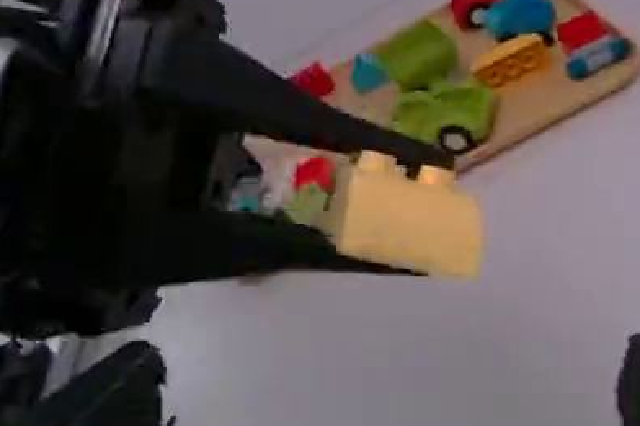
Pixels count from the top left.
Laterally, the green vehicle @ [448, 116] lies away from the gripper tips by 4 cm to the right.
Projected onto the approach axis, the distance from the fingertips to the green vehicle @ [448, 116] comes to 39 cm.
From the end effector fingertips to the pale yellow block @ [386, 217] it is 6 cm.
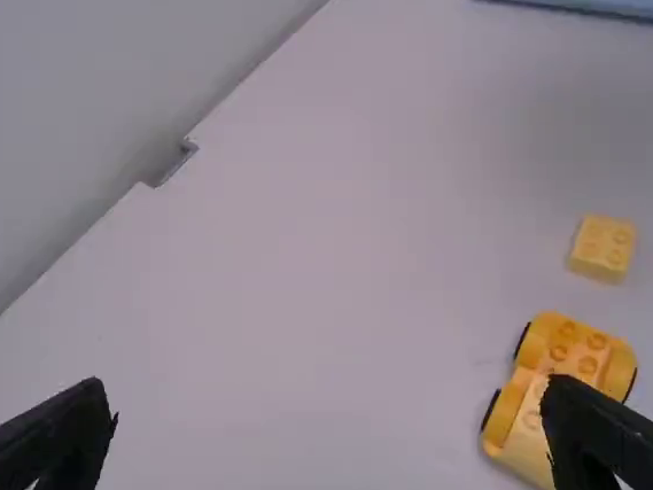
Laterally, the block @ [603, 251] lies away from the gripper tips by 18 cm to the right.
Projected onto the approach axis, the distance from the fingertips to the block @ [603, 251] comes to 18 cm.
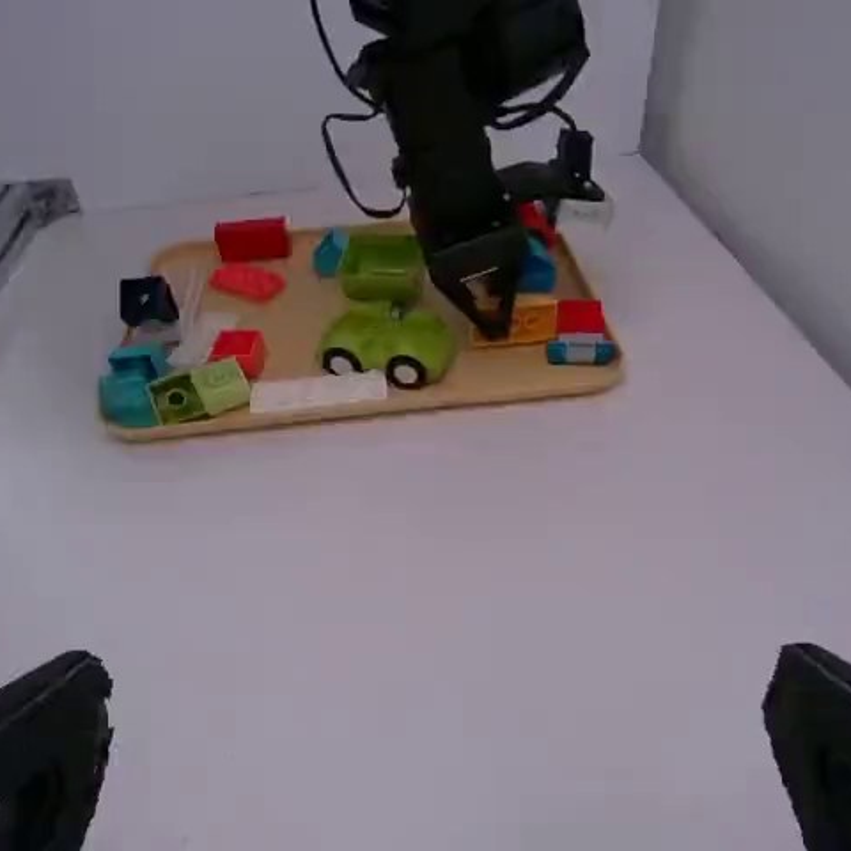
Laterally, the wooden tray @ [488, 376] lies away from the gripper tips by 4 cm to the right.
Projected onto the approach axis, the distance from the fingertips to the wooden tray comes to 40 cm.
